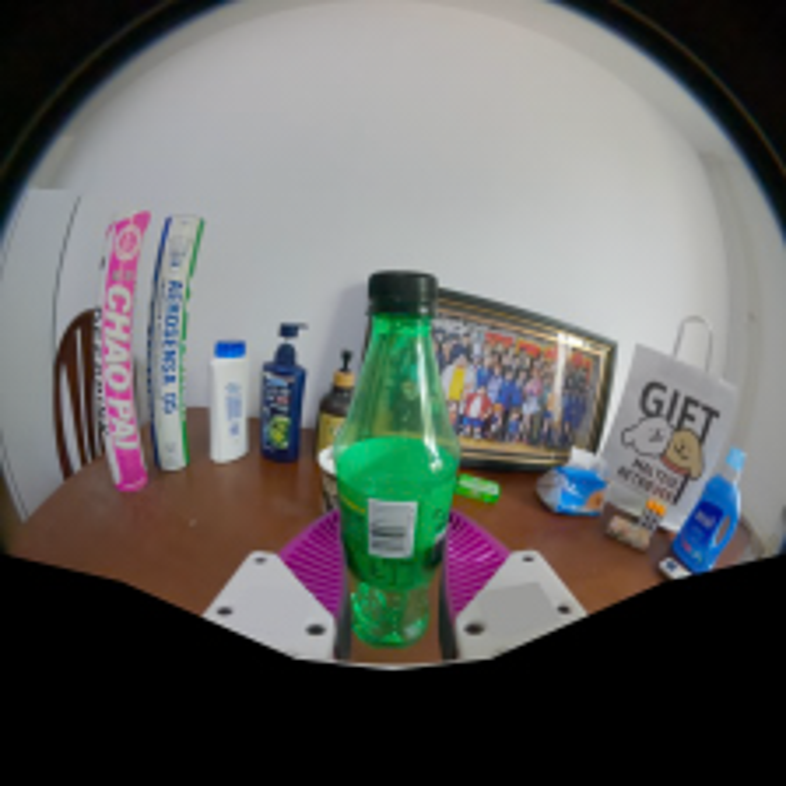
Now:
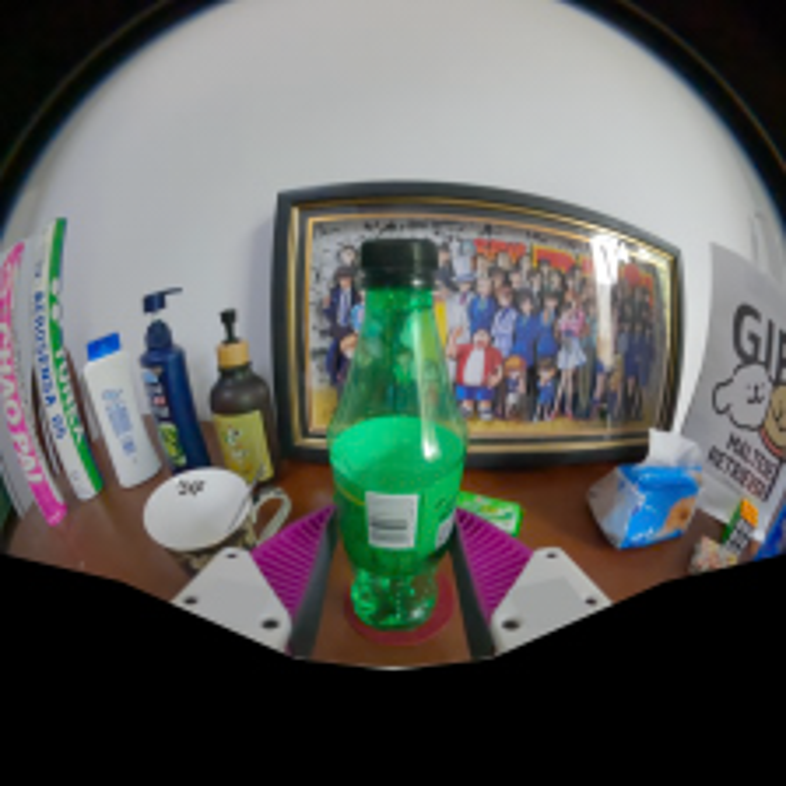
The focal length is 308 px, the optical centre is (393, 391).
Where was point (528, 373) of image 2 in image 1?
[504, 414]
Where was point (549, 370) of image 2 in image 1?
[516, 413]
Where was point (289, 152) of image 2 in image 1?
[377, 237]
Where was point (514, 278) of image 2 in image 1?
[504, 358]
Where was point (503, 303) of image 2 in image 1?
[496, 372]
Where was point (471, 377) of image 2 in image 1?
[473, 413]
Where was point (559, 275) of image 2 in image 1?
[530, 358]
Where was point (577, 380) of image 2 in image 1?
[532, 421]
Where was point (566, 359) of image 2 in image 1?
[527, 408]
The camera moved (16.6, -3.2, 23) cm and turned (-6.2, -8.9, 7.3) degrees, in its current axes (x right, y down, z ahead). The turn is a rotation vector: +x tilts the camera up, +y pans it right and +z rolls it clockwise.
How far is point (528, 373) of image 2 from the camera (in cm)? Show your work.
In image 1: (504, 414)
Lens distortion: too large to triangulate
Depth by eye: about 35.8 cm
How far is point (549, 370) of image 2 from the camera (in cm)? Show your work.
In image 1: (516, 413)
Lens distortion: too large to triangulate
Depth by eye: about 35.6 cm
